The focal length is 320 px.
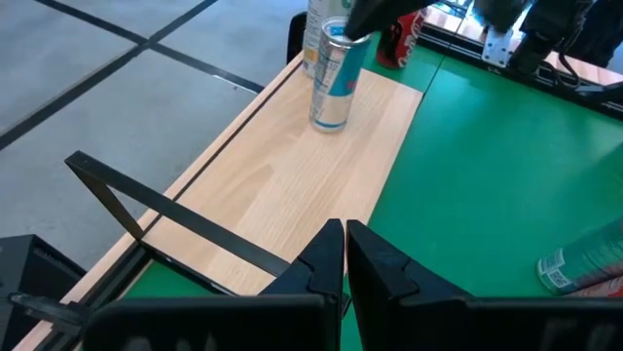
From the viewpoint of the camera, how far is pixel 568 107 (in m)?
0.628

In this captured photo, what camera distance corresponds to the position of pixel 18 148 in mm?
1314

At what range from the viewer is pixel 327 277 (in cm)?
6.6

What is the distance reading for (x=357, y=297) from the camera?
0.085m

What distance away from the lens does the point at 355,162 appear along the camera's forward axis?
1.357ft

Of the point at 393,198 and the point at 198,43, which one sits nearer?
the point at 393,198

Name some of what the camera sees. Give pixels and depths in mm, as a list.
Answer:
- slim can [333, 77]: 370 mm

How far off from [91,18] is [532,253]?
2.488 m

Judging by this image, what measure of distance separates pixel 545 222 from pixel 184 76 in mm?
1714

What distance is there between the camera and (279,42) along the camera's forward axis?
6.428 ft

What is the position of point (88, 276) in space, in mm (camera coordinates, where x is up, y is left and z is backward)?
(-100, 233, -320)

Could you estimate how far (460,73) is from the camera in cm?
65.6

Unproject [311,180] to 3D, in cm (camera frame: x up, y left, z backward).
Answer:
(-0.3, 0.4, -38.7)

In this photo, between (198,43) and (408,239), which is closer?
(408,239)

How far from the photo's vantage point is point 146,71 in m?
1.670

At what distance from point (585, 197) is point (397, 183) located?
1.004ft

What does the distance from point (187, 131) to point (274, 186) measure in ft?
4.043

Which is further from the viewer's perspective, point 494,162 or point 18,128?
point 18,128
